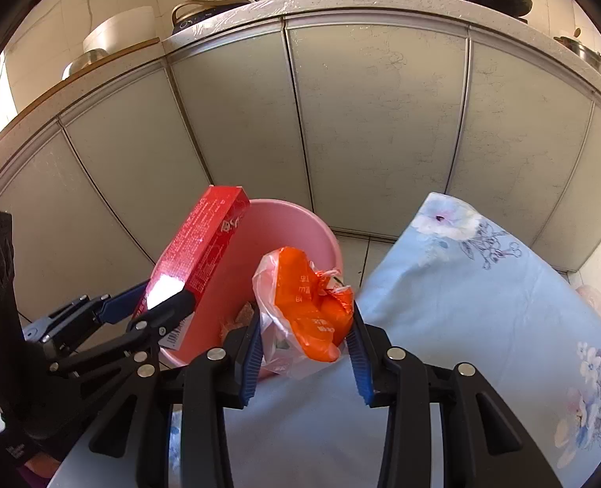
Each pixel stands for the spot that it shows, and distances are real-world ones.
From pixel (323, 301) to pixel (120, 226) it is 0.63 m.
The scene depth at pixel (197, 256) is 0.16 m.
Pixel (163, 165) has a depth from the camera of 0.61 m.
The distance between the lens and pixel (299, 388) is 0.16 m.
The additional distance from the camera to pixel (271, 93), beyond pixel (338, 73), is 0.08 m.
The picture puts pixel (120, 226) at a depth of 0.50 m.
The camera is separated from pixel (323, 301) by 0.10 m.
